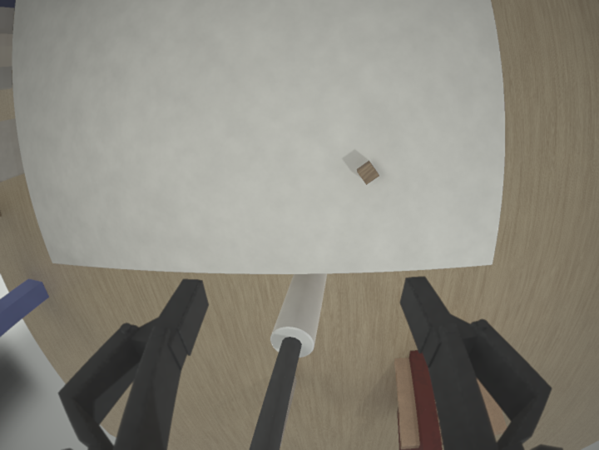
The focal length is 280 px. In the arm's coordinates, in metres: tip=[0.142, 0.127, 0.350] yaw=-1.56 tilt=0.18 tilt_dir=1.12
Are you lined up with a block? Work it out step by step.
Block: at (368, 172)
Spot straight below the gripper: (337, 167)
Error right in the image: about 0.045 m
Error up in the image: about -0.001 m
Image right, in the arm's axes = (cos(yaw), sin(yaw)) = (cos(-1.56), sin(-1.56)) = (0.011, -1.000)
Image up, in the arm's axes = (-sin(yaw), cos(yaw)) = (1.000, 0.011)
Move = error right * image right + error up * image up = 0.045 * (0.011, -1.000) + (-0.001) * (1.000, 0.011) = (-0.001, -0.045) m
New position = tip + move = (0.142, 0.127) + (-0.001, -0.045) = (0.141, 0.082) m
Length of the move = sqrt((-0.001)^2 + (-0.045)^2) = 0.045 m
Lined up (within 0.02 m)? 0.045 >= 0.02, so no
